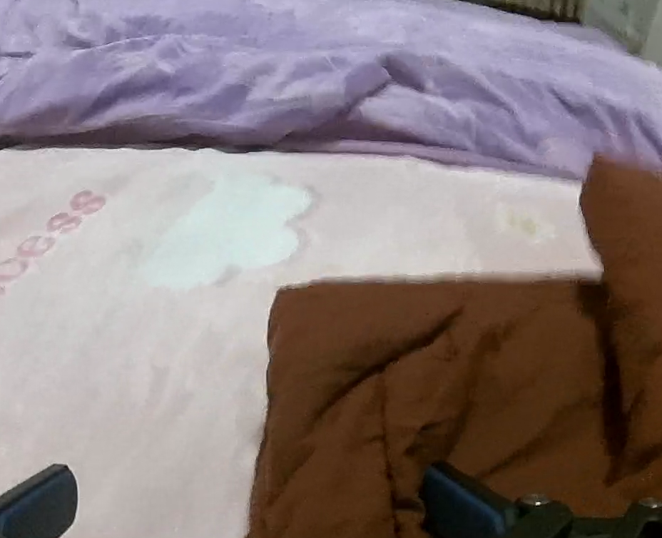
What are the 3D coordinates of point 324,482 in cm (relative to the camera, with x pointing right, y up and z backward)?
(-0.1, -5.8, -13.7)

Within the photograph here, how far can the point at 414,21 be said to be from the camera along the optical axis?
662mm

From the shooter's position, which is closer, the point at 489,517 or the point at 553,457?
the point at 489,517

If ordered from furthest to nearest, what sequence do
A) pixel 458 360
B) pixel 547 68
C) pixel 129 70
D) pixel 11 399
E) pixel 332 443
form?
pixel 547 68
pixel 129 70
pixel 11 399
pixel 458 360
pixel 332 443

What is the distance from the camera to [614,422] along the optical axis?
0.533 feet

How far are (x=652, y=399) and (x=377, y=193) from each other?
284 millimetres

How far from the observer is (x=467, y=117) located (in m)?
0.490

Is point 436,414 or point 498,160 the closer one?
point 436,414

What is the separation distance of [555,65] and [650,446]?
23.45 inches

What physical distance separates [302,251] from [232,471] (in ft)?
0.527

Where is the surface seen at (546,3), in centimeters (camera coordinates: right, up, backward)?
(101.6, 123.7, -210.5)

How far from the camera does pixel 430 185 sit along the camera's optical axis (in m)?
0.429

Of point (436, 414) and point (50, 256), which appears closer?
point (436, 414)

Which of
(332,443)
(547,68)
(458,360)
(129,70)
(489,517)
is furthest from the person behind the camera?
(547,68)

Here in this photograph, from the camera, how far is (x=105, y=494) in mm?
178

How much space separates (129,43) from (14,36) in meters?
0.205

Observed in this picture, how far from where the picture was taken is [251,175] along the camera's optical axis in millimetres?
405

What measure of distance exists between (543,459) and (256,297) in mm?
177

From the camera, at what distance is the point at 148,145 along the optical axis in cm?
44.1

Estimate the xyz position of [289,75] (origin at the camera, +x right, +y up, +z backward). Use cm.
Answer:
(-3.3, 17.8, -46.9)

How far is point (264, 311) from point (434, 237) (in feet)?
0.464

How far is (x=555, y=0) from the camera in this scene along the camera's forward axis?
2094 millimetres

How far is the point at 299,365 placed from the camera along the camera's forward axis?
0.529 ft
